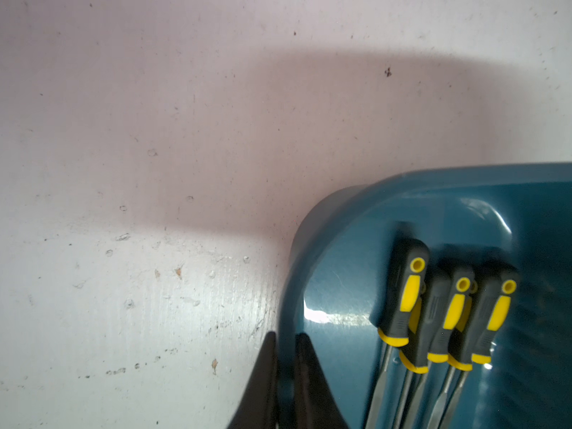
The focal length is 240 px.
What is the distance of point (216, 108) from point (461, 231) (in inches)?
6.03

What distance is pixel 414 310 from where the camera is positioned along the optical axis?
0.462ft

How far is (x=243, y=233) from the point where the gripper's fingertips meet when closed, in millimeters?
63

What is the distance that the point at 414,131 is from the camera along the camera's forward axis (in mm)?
135

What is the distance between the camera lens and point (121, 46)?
0.380 ft

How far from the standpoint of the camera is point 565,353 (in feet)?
0.46

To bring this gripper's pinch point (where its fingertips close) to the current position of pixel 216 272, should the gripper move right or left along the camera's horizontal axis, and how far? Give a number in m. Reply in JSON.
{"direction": "left", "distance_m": 0.040}

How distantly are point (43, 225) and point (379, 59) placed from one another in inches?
7.82

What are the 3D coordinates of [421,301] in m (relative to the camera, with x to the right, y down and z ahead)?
(0.077, 0.047, 0.138)

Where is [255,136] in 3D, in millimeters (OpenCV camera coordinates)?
(-16, -40, 129)

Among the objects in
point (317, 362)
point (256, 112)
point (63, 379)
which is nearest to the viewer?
point (317, 362)

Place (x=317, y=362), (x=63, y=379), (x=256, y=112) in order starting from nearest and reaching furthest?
(x=317, y=362), (x=256, y=112), (x=63, y=379)

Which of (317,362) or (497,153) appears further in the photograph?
(497,153)

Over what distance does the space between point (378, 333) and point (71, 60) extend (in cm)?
21.6

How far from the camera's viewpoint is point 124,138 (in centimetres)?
12.4

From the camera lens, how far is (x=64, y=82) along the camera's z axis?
4.60 inches

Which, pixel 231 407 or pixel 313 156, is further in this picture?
pixel 231 407

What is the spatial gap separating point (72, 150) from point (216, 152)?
0.07 meters

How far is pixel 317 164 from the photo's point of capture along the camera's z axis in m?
0.13

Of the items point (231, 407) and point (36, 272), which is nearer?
point (36, 272)

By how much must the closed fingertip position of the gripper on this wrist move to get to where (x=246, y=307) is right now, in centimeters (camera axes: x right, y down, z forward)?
(-2.4, 0.4, 5.2)

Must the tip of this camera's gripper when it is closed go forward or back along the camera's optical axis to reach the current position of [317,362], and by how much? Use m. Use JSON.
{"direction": "back", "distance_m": 0.019}

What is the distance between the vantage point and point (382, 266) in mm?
140

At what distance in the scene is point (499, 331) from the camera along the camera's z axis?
167mm

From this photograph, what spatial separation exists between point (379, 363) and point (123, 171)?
0.18m

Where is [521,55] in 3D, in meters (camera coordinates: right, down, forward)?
(0.130, -0.082, 0.132)
